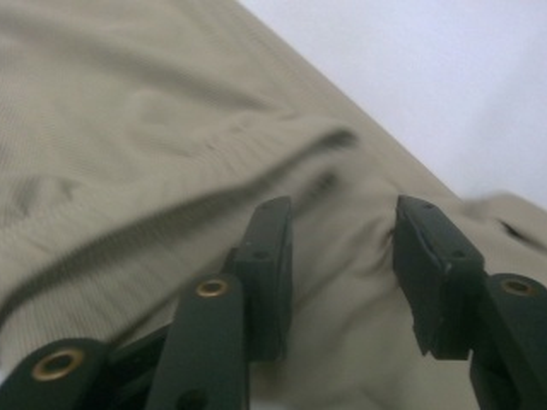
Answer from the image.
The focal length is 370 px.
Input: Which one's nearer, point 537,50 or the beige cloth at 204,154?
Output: The beige cloth at 204,154 is closest.
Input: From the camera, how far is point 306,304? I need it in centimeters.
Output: It's roughly 11.0 cm from the lens.
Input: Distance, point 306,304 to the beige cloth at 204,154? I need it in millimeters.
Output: They're about 56 mm apart.
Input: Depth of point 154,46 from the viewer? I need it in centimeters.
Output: 18.8 cm or so.
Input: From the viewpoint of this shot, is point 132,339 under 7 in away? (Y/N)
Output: Y
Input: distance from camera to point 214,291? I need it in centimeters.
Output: Around 7.0 cm.
